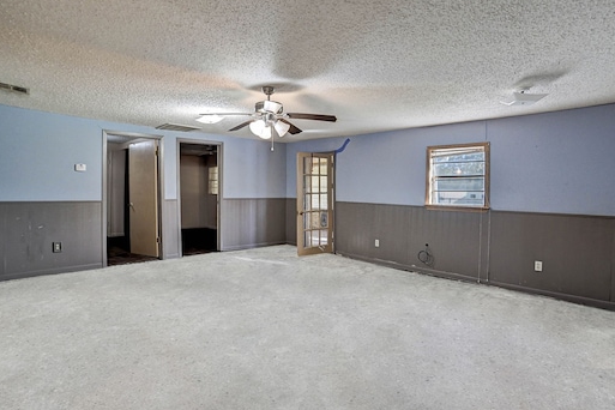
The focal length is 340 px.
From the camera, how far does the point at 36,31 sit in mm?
2122

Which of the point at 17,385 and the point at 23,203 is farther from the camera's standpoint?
the point at 23,203

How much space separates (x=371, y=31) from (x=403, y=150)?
367 centimetres

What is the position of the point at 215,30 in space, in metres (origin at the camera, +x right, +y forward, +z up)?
(-0.59, 2.10, 1.12)

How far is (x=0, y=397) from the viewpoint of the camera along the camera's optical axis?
2.01 metres

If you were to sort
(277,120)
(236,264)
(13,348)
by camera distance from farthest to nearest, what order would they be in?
1. (236,264)
2. (277,120)
3. (13,348)

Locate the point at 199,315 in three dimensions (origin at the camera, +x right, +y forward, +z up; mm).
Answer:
(-1055, 3312, -1074)

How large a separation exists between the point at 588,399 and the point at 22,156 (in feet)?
20.7

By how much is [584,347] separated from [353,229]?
3.81 metres

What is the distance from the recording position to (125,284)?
14.1ft

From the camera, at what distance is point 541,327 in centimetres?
325

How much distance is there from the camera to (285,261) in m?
5.82

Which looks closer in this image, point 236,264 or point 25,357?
point 25,357

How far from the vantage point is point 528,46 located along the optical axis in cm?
231

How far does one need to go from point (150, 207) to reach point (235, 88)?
11.8 feet

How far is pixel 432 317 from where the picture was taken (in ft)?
11.3

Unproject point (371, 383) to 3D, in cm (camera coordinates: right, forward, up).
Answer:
(41, 225, -115)

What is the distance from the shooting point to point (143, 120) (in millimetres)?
5034

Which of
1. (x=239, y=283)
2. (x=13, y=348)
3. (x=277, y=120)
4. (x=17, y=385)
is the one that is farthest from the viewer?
(x=239, y=283)

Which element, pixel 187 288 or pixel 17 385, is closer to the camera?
pixel 17 385

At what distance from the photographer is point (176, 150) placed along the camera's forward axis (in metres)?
6.02

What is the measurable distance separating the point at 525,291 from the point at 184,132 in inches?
228

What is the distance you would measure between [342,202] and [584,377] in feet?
14.6
